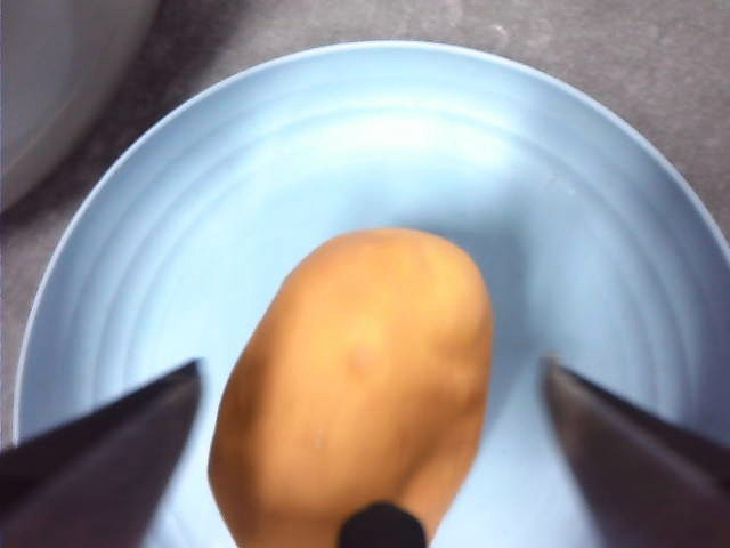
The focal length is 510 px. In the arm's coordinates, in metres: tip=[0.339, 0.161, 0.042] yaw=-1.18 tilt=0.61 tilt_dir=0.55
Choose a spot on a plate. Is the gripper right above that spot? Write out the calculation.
Plate: pixel (457, 143)
Spot straight below the gripper: (373, 371)
Error right in the picture ≈ 0.024 m
Error up in the picture ≈ 0.072 m
Picture right, in the arm's axes = (cos(yaw), sin(yaw)) = (cos(-1.18), sin(-1.18)) = (0.381, -0.925)
Picture up, in the arm's axes = (-sin(yaw), cos(yaw)) = (0.925, 0.381)
Move = error right × picture right + error up × picture up = 0.024 × (0.381, -0.925) + 0.072 × (0.925, 0.381) = (0.076, 0.005) m
Goal = tip + move = (0.339, 0.161) + (0.076, 0.005) = (0.415, 0.166) m
Length of the move = √(0.076² + 0.005²) = 0.076 m
Lined up (within 0.02 m)? 0.076 ≥ 0.02, so no
